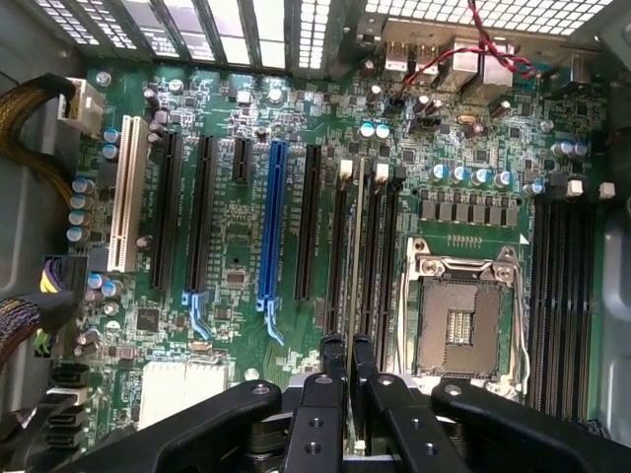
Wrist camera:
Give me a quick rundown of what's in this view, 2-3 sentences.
A green motherboard sits inside a metal computer case, with expansion slots on the left and an empty CPU socket on the right. A black gripper reaches in from the bottom, holding a thin board seen edge-on over the memory slots. Cable bundles run along the left side.
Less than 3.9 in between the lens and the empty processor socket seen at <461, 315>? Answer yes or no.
no
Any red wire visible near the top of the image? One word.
Yes
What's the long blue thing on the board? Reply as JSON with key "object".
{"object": "PCIe expansion slot"}
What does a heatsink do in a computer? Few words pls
Draws heat away from chips
